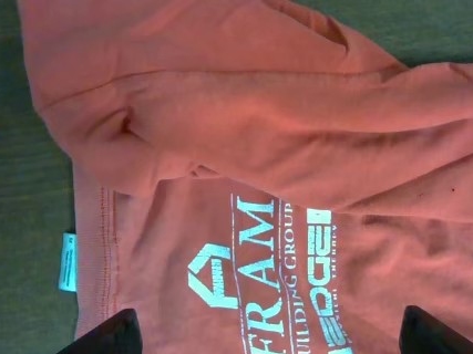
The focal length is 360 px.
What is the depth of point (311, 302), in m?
0.216
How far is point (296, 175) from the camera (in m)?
0.208
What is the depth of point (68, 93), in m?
0.181
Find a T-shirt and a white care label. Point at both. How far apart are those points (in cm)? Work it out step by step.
T-shirt: at (322, 186), depth ≈ 21.1 cm
White care label: at (69, 254), depth ≈ 21.3 cm
Gap in the image plane ≈ 15.6 cm
Depth gap = 21.3 - 21.1 = 0.2 cm
Total distance = √(gap in the image plane² + depth gap²) = √(15.6² + 0.2²) = 15.6 cm
